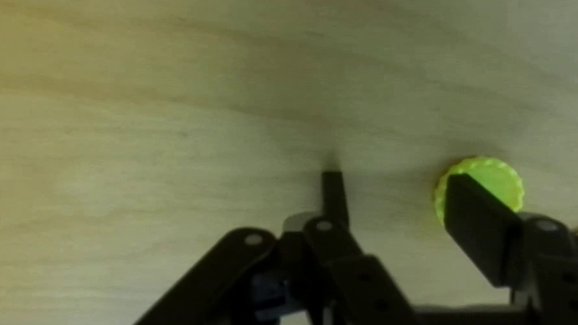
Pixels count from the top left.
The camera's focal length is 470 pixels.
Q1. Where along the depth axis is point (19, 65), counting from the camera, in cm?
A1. 14.4 cm

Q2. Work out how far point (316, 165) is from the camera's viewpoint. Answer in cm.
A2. 16.1 cm

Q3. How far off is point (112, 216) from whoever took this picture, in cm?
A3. 16.6 cm

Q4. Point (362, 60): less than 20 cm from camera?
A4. yes

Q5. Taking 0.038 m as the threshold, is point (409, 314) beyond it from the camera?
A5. yes

